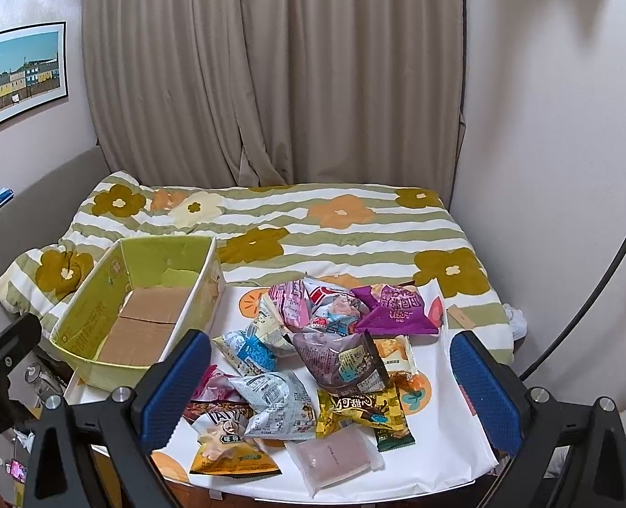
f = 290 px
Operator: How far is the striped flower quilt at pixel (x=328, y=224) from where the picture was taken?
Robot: Approximately 113.8 cm.
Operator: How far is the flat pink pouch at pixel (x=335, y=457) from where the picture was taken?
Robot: Approximately 28.4 cm.
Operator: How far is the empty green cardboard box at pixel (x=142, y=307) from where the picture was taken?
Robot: Approximately 53.5 cm.
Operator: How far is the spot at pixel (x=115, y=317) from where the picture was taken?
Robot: Approximately 49.8 cm.
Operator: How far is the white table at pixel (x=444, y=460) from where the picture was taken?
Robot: Approximately 27.9 cm.
